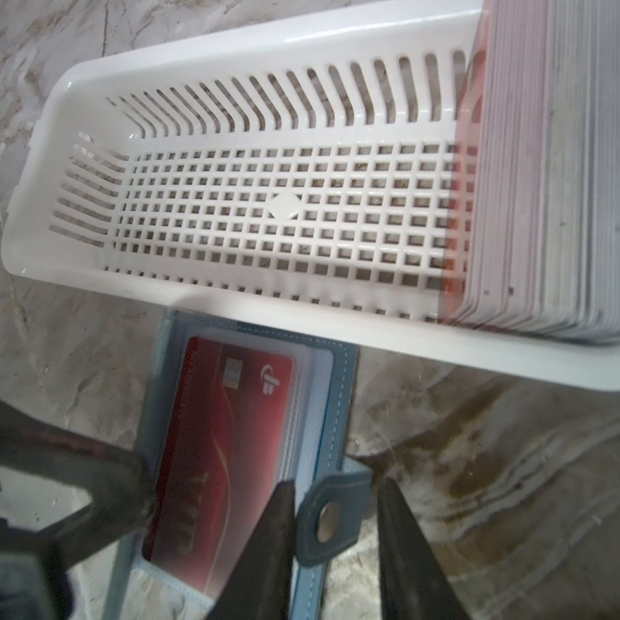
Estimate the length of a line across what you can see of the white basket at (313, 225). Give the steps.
Actual span: about 10.8 cm
Edges: (372, 346), (377, 2)
Apparent span = sqrt((377 - 372)^2 + (346 - 2)^2) = 344 px
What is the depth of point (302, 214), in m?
0.164
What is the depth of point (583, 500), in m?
0.110
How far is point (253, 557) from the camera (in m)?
0.068
